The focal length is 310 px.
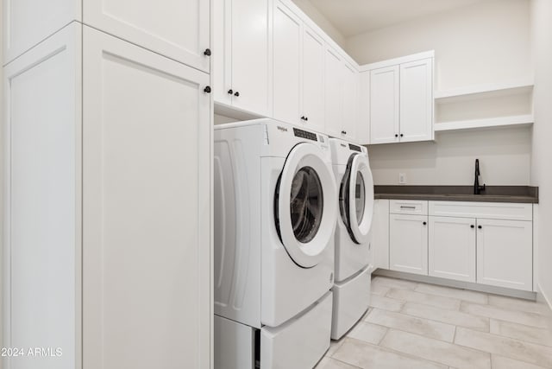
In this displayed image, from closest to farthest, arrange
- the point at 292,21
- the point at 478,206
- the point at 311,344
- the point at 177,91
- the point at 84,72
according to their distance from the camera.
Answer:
1. the point at 84,72
2. the point at 177,91
3. the point at 311,344
4. the point at 292,21
5. the point at 478,206

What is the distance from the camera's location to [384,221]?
3250mm

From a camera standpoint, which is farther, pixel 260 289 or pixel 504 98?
pixel 504 98

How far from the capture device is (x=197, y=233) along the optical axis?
3.92 ft

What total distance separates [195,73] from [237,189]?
55cm

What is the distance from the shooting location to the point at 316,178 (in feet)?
5.80

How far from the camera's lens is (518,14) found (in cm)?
307

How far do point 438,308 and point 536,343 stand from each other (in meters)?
0.64

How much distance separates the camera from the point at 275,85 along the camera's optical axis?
86.0 inches

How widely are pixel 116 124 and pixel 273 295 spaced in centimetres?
93

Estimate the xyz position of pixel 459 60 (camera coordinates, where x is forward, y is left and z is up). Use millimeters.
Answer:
(3357, -1997, 1344)

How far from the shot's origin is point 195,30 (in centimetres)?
117

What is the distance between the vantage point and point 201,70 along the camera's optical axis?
3.93 feet

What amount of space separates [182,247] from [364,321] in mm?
1656

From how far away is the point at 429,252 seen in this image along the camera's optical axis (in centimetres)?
302

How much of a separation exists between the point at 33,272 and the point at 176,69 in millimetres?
829

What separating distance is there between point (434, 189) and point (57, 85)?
3608mm

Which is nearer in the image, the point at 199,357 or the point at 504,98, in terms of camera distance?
the point at 199,357

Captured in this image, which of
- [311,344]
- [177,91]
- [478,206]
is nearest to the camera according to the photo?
[177,91]

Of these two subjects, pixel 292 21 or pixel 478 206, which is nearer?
pixel 292 21

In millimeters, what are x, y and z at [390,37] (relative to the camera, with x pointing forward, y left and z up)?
(3756, -1393, 1787)

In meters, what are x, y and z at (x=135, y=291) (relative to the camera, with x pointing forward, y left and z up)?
(0.98, 0.45, -0.34)

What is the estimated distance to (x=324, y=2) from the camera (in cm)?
323
